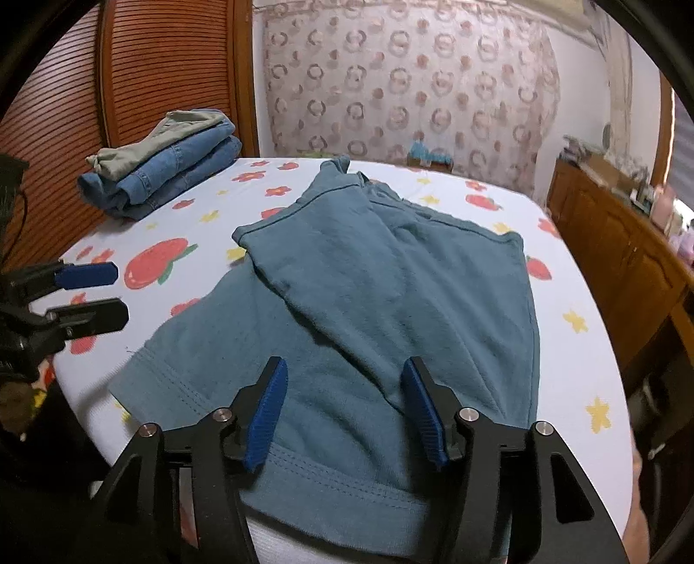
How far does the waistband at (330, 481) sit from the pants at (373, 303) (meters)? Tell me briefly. Somewhere around 0.103 m.
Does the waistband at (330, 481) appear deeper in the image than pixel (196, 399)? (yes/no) No
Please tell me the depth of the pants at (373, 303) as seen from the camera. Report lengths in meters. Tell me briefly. Roughly 0.168 m.
